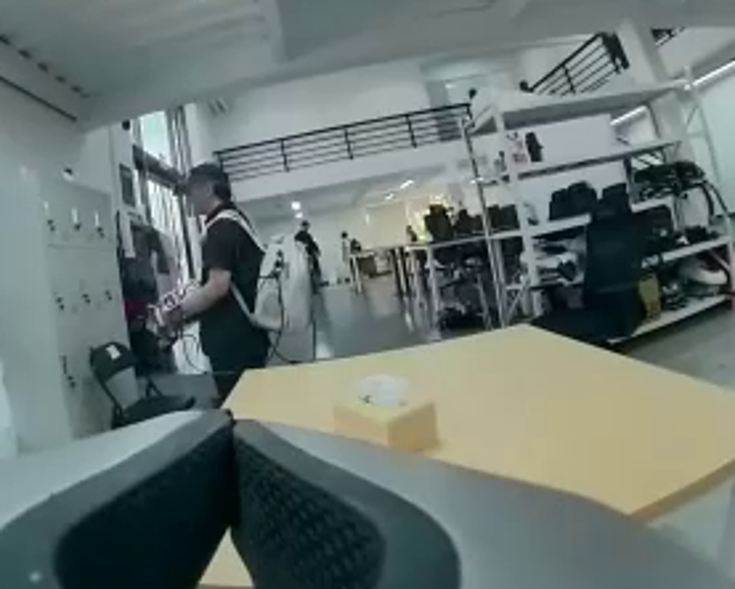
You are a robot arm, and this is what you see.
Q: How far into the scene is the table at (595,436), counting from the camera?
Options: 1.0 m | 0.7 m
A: 0.7 m
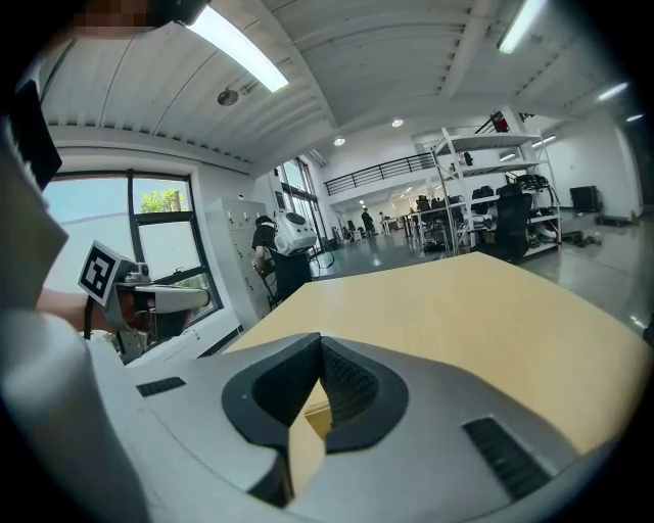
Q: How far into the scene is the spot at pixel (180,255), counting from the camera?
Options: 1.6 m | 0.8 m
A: 1.6 m
